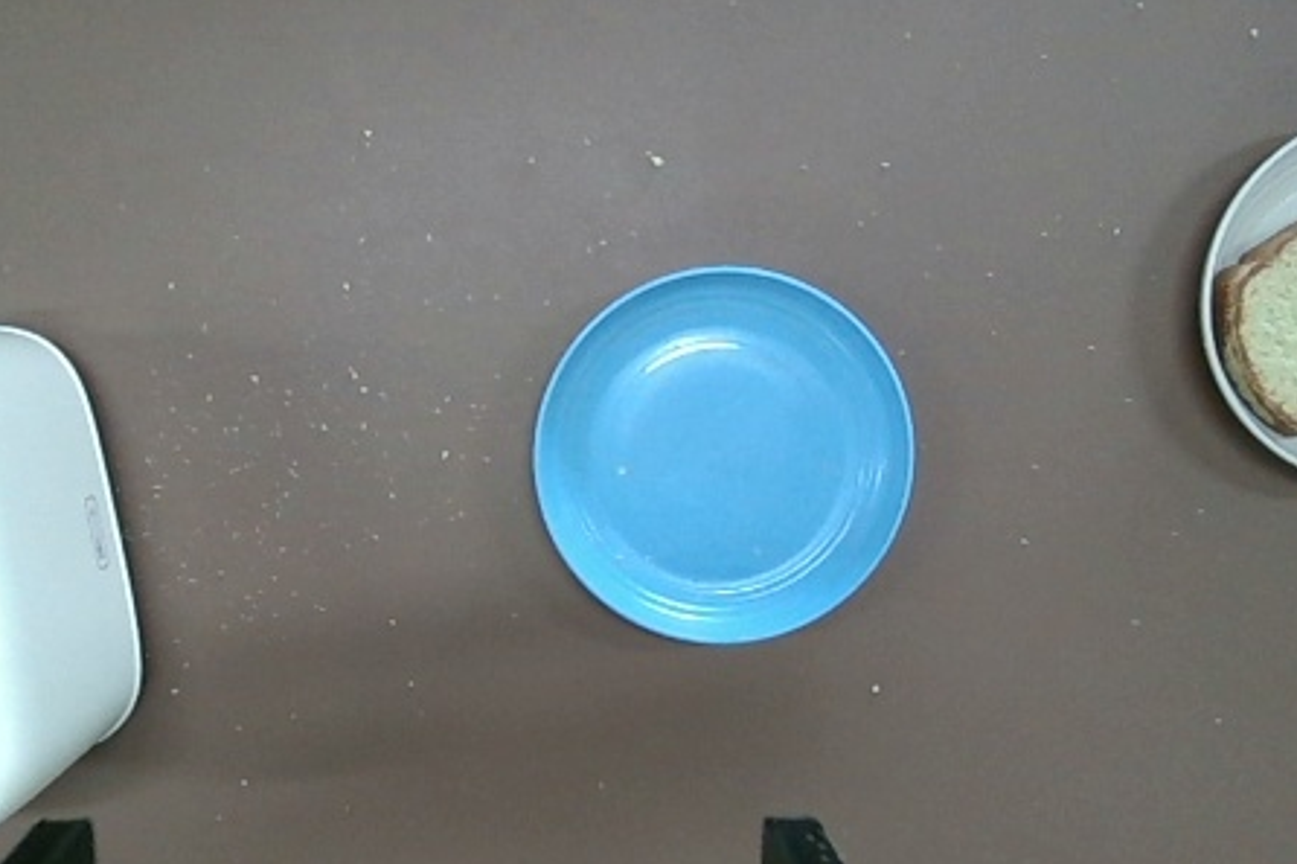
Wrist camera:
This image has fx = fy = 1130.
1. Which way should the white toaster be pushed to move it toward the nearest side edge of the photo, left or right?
left
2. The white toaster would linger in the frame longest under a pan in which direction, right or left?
left
